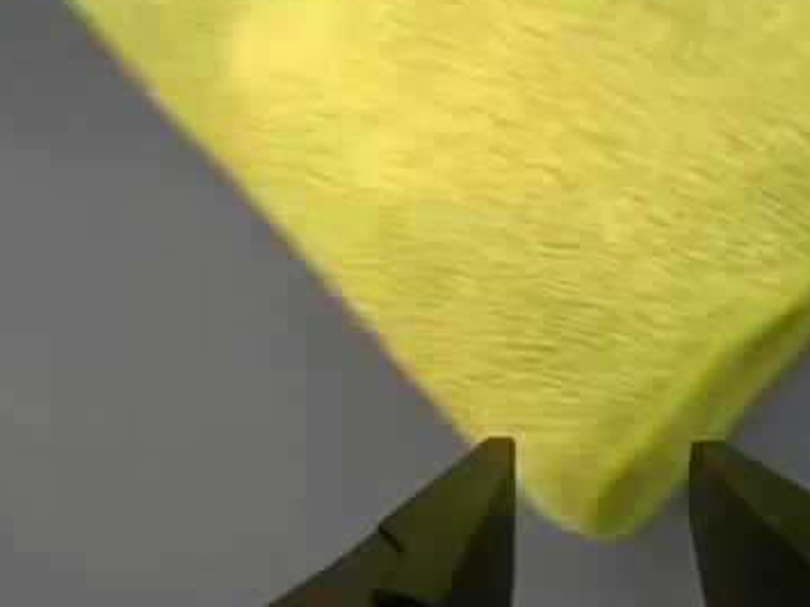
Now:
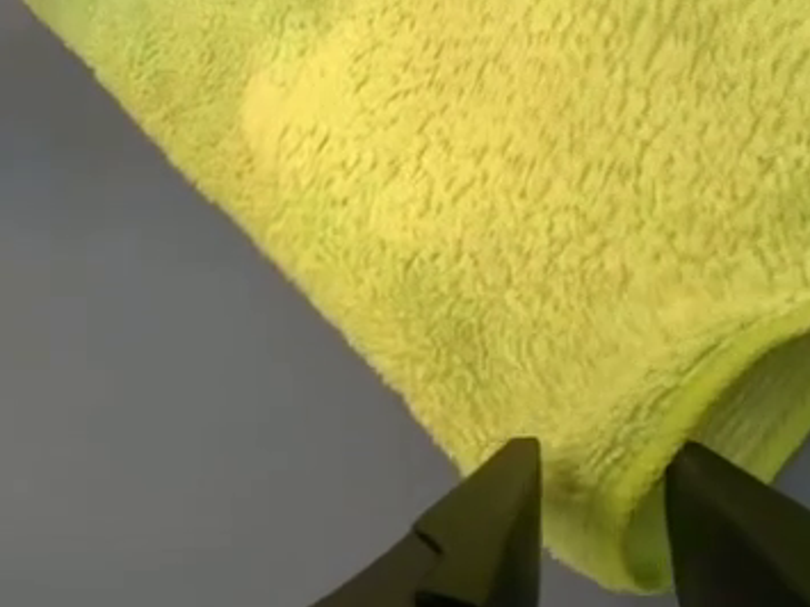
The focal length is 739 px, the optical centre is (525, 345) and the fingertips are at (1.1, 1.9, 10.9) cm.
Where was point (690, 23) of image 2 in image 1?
[676, 3]
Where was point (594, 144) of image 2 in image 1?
[577, 111]
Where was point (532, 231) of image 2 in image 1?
[512, 186]
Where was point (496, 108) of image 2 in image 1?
[483, 68]
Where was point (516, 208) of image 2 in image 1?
[499, 165]
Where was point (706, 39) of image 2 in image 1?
[690, 20]
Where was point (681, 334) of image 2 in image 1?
[649, 293]
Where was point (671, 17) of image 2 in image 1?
out of view
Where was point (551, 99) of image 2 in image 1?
[537, 63]
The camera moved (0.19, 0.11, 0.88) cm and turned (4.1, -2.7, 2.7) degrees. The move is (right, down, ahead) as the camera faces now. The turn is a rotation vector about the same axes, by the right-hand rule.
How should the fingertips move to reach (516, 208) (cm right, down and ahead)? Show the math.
In image 1: (499, 165)
Lens distortion: small
Corrected for the turn = (499, 165) rotated by (-4.1, 2.7, -2.7) degrees = (527, 221)
Parallax in y = 221 − 208 = 13 px
Pixels from centre = 221 − 345 = -124 px
Depth = (focal length × move down − pixels from centre × move ahead) ÷ parallax = (739 × 0.11 − (-124) × 0.88) ÷ 13 = (81.29 − (-109.12)) ÷ 13 = 190.41 ÷ 13 = 14.6 cm
Right of the camera = (x − centre x) × depth ÷ focal length = (516 − 525) × 14.6 ÷ 739 = -0.2 cm
Down from the camera = (y − centre y) × depth ÷ focal length = (208 − 345) × 14.6 ÷ 739 = -2.7 cm
Offset = (right, down, depth) − fingertips = (-0.2, -2.7, 14.6) − (1.1, 1.9, 10.9) = (-1.3, -4.6, 3.7) cm
Is that point where the fingertips would close? no
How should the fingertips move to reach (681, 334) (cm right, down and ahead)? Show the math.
In image 1: (649, 293)
Lens distortion: small
Corrected for the turn = (649, 293) rotated by (-4.1, 2.7, -2.7) degrees = (683, 339)
Parallax in y = 339 − 334 = 5 px, too small to triangulate
Estimated depth ≈ 11.6 cm
Right of the camera = (x − centre x) × depth ÷ focal length = (681 − 525) × 11.6 ÷ 739 = 2.4 cm
Down from the camera = (y − centre y) × depth ÷ focal length = (334 − 345) × 11.6 ÷ 739 = -0.2 cm
Offset = (right, down, depth) − fingertips = (2.4, -0.2, 11.6) − (1.1, 1.9, 10.9) = (1.3, -2.1, 0.7) cm
Is that point where the fingertips would close? maybe
